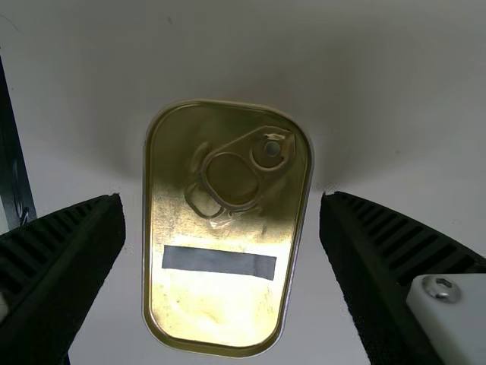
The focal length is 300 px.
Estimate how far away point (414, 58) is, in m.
0.130
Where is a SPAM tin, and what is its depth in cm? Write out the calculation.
Position in the image: (220, 303)
Opposite edges: (143, 217), (299, 238)
Size in the image = sqrt((299 - 143)^2 + (238 - 217)^2) = 157 px
Real size: about 5.8 cm
Distance = focal length * real size / size in the image = 300 * 5.8 / 157 = 11.1 cm
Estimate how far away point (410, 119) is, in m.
0.138
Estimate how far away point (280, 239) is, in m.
0.110
